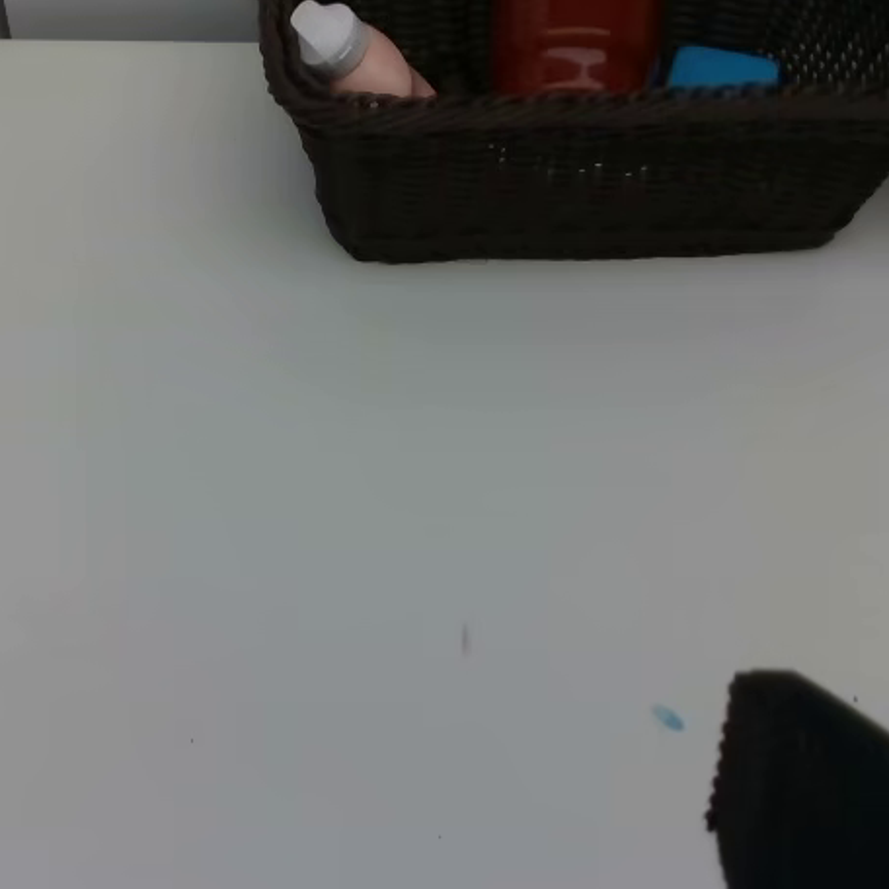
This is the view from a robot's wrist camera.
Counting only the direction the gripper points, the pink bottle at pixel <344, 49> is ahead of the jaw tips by 40.1 centimetres.
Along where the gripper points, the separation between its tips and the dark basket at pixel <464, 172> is 38.9 centimetres.
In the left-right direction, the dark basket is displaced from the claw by 6.3 centimetres right.
